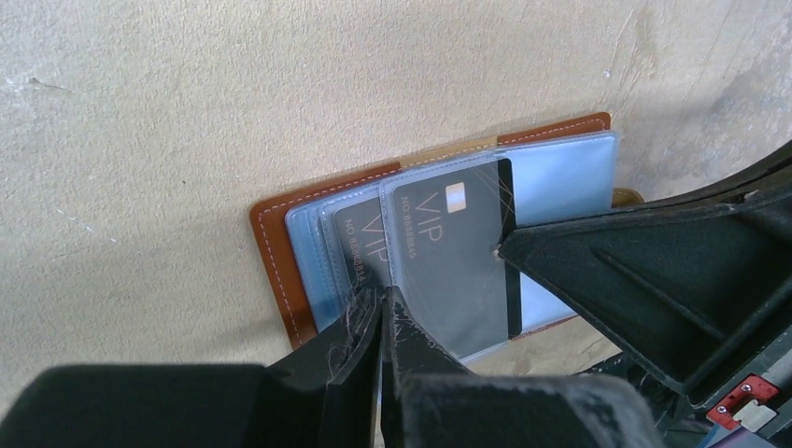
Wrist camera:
Query: If this photo were printed on thin paper and viewed from the back against a light, which side would the wallet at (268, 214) be on, left or right?
A) left
B) right
Result: B
Query: Is a small rightward camera yaw a good way to centre the wallet?
A) yes
B) no
Result: B
